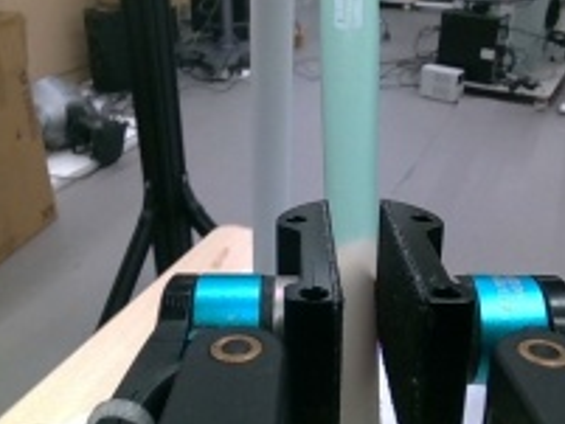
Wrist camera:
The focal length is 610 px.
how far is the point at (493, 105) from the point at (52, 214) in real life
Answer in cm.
226.2

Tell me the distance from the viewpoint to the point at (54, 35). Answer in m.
3.087

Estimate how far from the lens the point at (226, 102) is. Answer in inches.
126.2

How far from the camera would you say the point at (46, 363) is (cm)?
144.4

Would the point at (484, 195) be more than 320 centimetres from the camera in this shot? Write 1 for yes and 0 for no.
0

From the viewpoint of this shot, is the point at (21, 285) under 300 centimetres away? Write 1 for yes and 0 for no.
1

